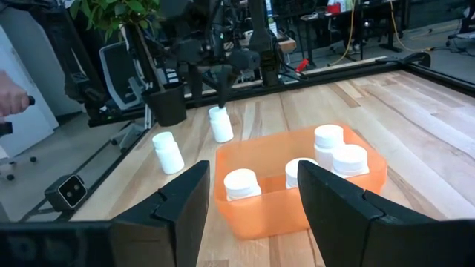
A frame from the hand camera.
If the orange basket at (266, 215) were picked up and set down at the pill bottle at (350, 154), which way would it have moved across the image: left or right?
right
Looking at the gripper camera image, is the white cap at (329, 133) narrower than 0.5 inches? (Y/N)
N
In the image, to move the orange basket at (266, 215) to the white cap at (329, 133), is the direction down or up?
up
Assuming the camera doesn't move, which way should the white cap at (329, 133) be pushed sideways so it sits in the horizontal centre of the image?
left
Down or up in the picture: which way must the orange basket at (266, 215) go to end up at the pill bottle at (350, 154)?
up
